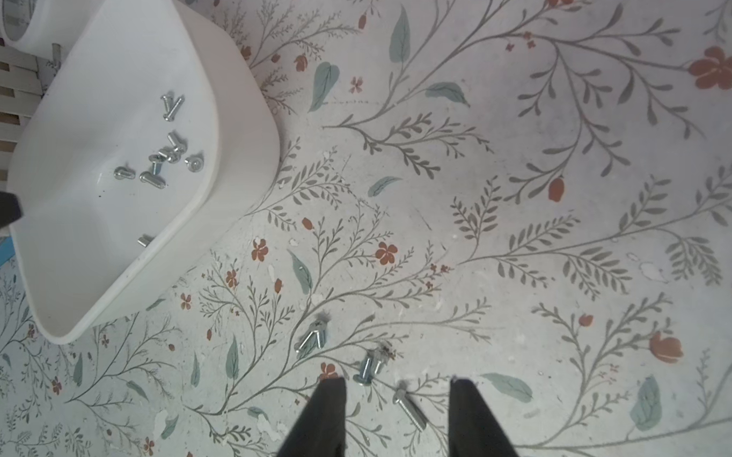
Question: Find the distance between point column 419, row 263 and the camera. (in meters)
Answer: ~0.214 meters

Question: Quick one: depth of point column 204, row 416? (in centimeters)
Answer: ~31.6 centimeters

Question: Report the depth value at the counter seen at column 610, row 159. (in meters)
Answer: ~0.161 meters

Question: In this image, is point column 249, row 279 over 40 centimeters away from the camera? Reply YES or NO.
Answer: NO

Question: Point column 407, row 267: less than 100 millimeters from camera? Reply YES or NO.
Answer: NO

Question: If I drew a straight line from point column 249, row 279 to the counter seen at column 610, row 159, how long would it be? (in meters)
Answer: ~0.247 meters

